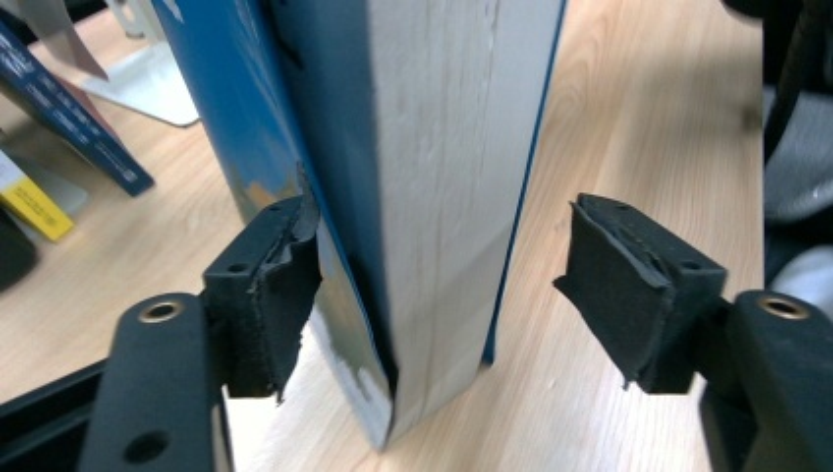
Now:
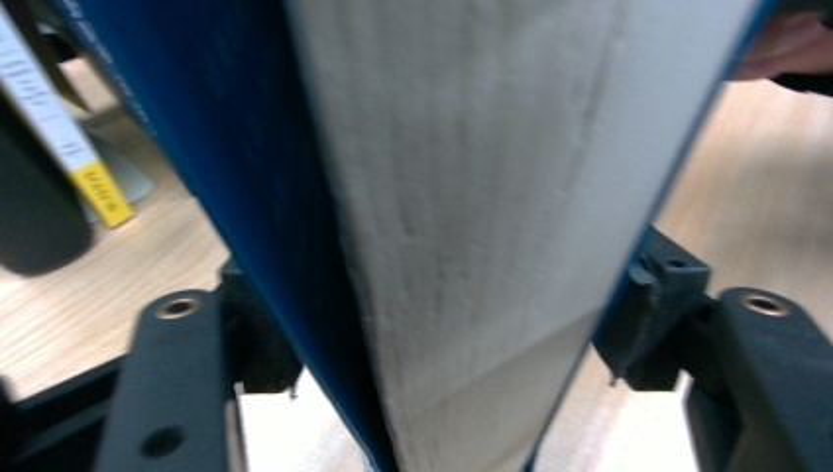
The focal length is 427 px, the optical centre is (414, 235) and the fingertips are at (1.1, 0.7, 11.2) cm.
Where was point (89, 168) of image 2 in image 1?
[17, 187]
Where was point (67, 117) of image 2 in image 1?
out of view
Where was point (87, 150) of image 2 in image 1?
[11, 170]
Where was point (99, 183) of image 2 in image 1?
[31, 200]
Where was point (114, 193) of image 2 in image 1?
[50, 207]
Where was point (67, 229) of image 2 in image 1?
[12, 249]
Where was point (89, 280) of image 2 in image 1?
[44, 292]
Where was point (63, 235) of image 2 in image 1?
[9, 255]
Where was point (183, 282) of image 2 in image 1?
[142, 280]
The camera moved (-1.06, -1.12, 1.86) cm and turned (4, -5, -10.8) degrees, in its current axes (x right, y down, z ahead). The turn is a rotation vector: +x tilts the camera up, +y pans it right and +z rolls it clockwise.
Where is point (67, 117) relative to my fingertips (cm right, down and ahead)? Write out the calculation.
Same point in image 1: out of view, so can't triangulate
Estimated depth: about 19.3 cm
Right of the camera: about -15.9 cm
Down from the camera: about -5.4 cm
Offset = (right, down, depth) - fingertips = (-15.9, -5.4, 19.3) - (1.1, 0.7, 11.2) = (-17.0, -6.1, 8.1) cm
Would the fingertips close on that exact spot? no
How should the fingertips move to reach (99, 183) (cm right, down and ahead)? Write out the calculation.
Same point in image 1: (31, 200)
Lens distortion: small, but there's too little parallax to triangulate reliably
Estimated depth: about 21.7 cm
Right of the camera: about -16.2 cm
Down from the camera: about -2.6 cm
Offset = (right, down, depth) - fingertips = (-16.2, -2.6, 21.7) - (1.1, 0.7, 11.2) = (-17.3, -3.3, 10.5) cm
Would the fingertips close on that exact spot? no
